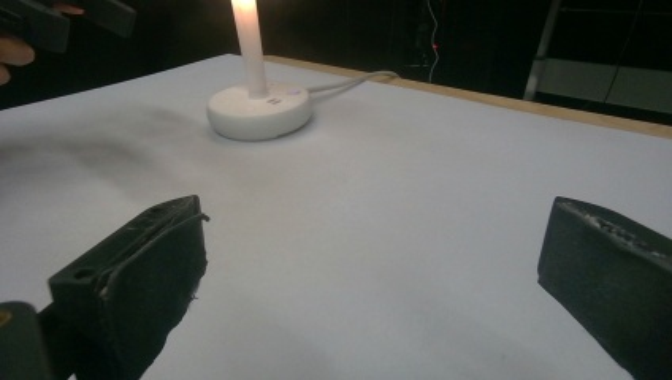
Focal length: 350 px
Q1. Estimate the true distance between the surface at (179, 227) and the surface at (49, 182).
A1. It's about 32.0 centimeters.

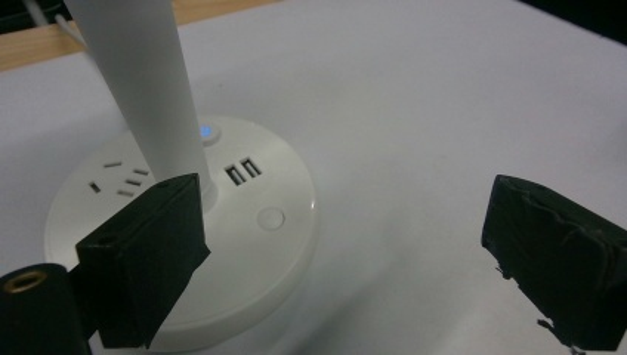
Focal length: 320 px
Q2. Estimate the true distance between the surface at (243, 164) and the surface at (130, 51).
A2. It's about 8.5 centimeters.

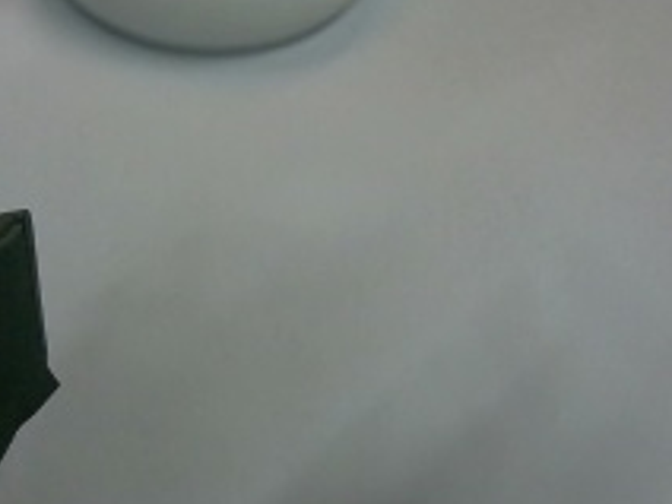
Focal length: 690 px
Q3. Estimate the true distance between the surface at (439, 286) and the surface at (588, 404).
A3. It's about 4.6 centimeters.

